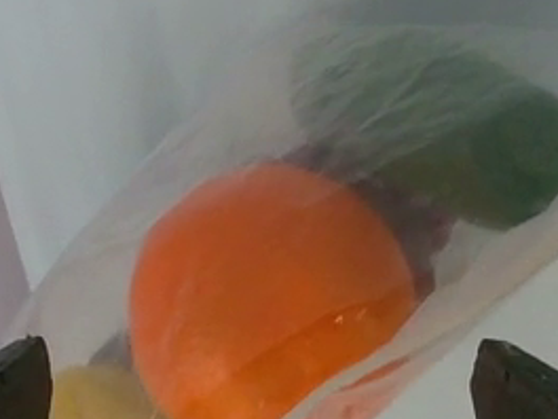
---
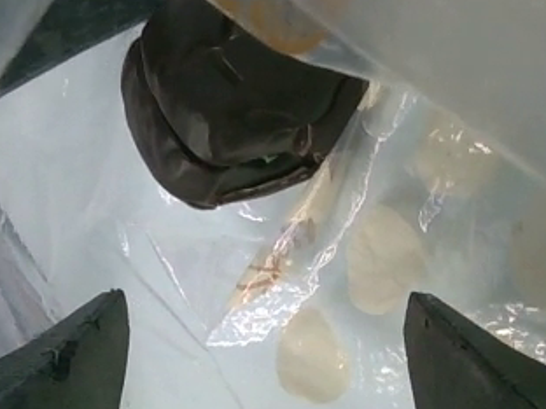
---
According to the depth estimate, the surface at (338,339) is 0.234 m from the camera.
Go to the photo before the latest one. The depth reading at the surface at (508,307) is 0.310 m.
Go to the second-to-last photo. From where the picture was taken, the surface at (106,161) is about 0.499 m away.
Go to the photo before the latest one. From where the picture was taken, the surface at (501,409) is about 0.137 m away.
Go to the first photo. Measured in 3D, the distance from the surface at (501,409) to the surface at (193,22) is 0.301 m.
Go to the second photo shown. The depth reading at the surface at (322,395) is 0.252 m.
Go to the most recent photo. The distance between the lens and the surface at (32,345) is 0.105 m.
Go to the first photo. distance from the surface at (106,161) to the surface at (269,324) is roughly 0.310 m
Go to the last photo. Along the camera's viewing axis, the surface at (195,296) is 0.308 m out.
